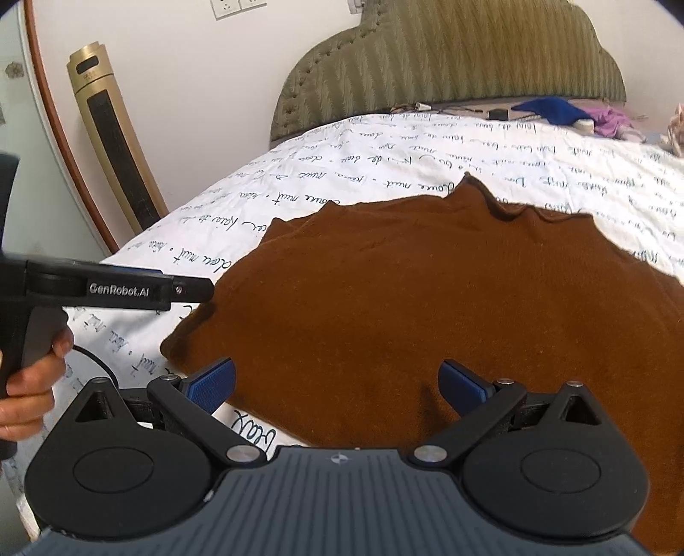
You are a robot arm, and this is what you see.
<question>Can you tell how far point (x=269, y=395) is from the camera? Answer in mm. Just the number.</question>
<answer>190</answer>
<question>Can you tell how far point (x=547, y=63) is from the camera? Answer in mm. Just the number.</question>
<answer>941</answer>
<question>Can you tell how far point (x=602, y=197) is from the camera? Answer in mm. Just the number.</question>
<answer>287</answer>
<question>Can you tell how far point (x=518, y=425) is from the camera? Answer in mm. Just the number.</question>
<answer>78</answer>
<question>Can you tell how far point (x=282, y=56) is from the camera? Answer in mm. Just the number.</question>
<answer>839</answer>
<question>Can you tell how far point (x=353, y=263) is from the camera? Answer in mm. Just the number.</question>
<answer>267</answer>
